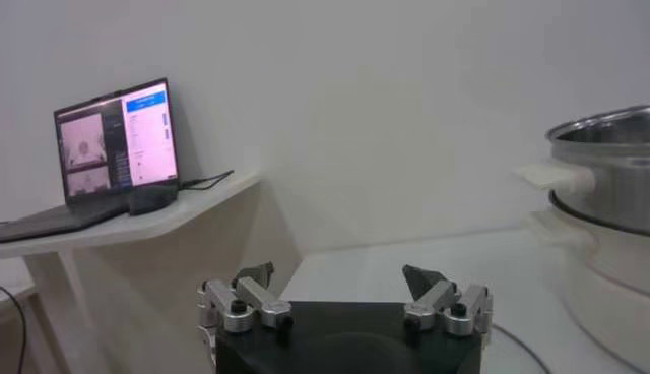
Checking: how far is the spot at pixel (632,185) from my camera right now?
approx. 262 millimeters
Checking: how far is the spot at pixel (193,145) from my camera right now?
approx. 808 millimeters
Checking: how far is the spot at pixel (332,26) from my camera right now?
approx. 664 millimeters
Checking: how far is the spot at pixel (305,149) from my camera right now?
approx. 739 millimeters
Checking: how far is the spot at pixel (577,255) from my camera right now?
approx. 344 millimeters
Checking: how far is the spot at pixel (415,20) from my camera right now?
approx. 624 millimeters
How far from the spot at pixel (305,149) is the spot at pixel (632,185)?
approx. 564 millimeters
